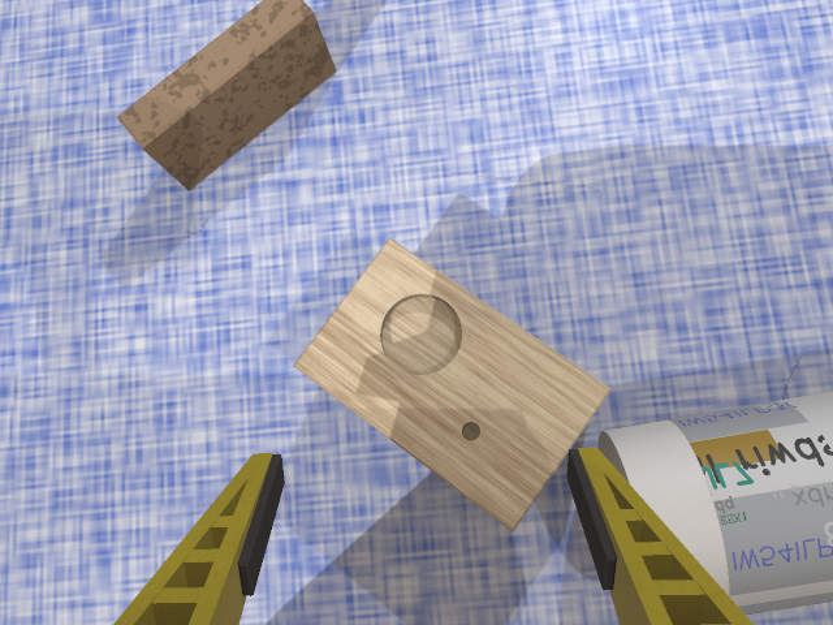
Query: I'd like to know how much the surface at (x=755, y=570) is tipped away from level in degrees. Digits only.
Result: 27
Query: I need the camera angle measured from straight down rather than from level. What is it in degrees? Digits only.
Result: 13
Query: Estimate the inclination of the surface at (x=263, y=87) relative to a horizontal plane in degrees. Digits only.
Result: 90
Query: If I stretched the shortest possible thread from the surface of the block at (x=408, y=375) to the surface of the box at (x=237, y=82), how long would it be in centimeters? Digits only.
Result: 6.2
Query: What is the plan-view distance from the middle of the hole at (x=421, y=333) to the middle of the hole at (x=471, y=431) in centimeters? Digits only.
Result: 2.6
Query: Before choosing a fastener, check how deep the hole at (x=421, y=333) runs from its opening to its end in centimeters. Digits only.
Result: 0.4
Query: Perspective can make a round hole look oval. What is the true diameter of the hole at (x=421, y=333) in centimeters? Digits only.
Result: 2.0
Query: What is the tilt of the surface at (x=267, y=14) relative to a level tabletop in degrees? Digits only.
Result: 0
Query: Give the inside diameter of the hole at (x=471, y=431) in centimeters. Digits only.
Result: 0.4
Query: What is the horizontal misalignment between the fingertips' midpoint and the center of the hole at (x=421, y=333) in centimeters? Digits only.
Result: 3.0
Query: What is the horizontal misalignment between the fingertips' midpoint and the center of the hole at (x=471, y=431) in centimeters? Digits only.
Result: 1.1
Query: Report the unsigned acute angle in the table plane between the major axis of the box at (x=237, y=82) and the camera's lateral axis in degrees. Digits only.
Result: 40
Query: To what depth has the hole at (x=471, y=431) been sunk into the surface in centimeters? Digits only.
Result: 0.8
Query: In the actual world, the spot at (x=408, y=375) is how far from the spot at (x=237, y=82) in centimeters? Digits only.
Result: 9.3
